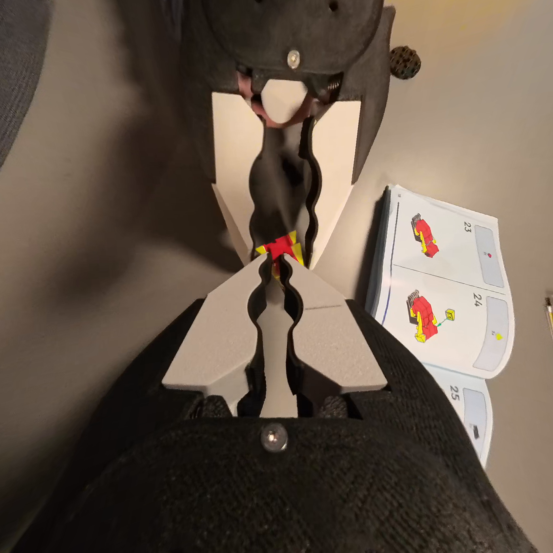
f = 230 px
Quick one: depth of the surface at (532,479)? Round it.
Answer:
17 centimeters
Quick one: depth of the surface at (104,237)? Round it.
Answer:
17 centimeters
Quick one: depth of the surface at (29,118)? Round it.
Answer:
17 centimeters
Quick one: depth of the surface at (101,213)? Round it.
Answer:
17 centimeters
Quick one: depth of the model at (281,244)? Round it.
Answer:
16 centimeters
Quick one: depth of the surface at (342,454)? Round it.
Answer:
5 centimeters
